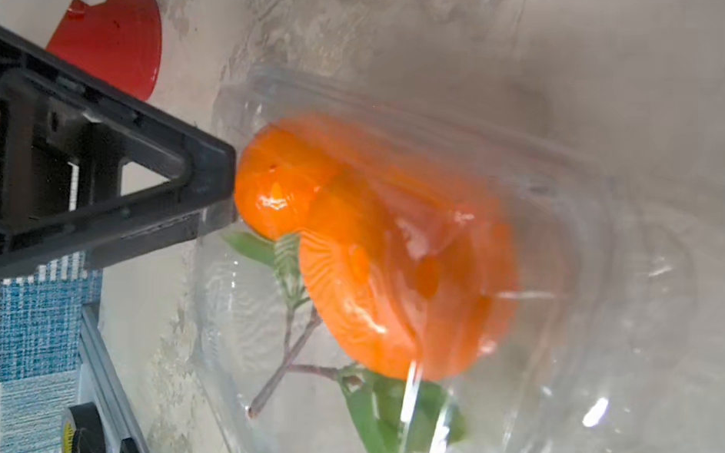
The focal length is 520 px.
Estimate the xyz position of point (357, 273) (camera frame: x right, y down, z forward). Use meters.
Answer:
(-0.003, 0.013, 0.154)

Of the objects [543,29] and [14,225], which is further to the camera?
[543,29]

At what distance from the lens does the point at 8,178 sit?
12.2 cm

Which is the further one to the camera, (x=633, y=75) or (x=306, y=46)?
(x=306, y=46)

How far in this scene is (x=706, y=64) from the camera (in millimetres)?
156

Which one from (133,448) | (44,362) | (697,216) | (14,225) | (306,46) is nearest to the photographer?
(14,225)

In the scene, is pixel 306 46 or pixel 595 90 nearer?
pixel 595 90

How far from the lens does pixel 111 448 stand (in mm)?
555

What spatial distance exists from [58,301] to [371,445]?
1.874 feet

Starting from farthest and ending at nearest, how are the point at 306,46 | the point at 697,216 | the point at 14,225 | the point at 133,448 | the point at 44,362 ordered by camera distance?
the point at 44,362
the point at 133,448
the point at 306,46
the point at 697,216
the point at 14,225

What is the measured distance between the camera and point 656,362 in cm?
16.8

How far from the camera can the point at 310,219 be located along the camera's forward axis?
0.166 metres

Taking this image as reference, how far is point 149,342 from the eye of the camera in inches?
18.31

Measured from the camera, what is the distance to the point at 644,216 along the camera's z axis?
0.552 ft

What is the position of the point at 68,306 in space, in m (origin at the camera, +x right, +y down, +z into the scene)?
(-0.403, 0.104, 0.645)

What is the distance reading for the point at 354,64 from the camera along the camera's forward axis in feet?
0.826

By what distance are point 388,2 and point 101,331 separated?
531mm

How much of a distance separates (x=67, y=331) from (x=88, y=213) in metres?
0.639

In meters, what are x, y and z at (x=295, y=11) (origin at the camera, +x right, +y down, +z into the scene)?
(-0.039, -0.111, 0.284)

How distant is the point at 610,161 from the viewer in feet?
0.569

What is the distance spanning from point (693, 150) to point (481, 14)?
0.081 m

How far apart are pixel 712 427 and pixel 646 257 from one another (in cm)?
4.3
